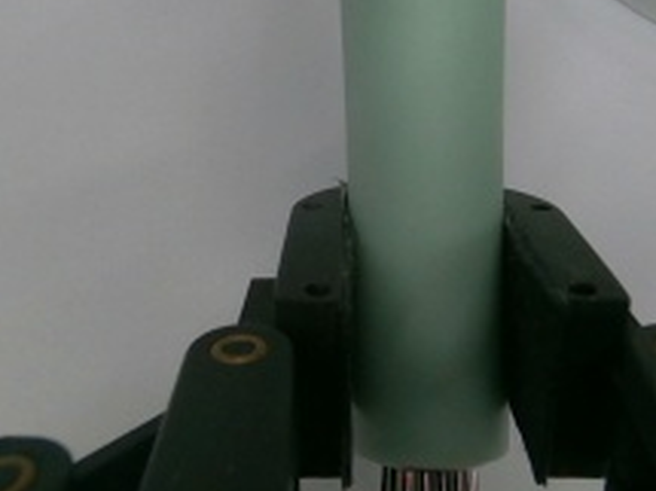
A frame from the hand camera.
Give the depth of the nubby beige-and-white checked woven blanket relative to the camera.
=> nubby beige-and-white checked woven blanket not found
